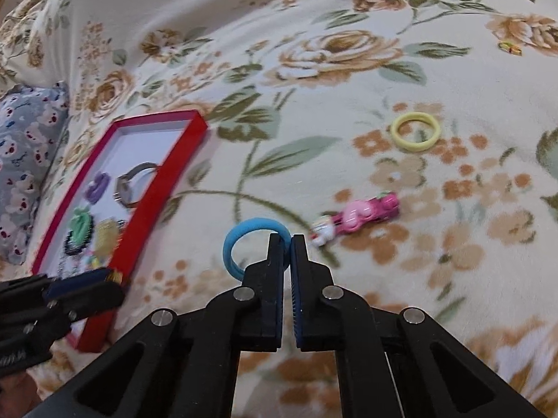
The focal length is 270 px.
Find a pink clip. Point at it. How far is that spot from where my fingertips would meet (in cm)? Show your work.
Where the fingertips would meet: at (285, 245), depth ≈ 12.9 cm
Pink clip: at (381, 208), depth ≈ 15.4 cm
Forward = object depth - fingertip depth = 15.4 - 12.9 = 2.5 cm
Right of the fingertips ≈ 5.9 cm
Down from the fingertips ≈ -1.5 cm
Distance = √(forward² + right² + down²) = √(2.5² + 5.9² + (-1.5)²) = 6.6 cm
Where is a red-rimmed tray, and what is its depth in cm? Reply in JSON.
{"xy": [166, 138], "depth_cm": 32.3}
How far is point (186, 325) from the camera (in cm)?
6.7
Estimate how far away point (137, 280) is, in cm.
20.5
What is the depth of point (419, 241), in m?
0.137
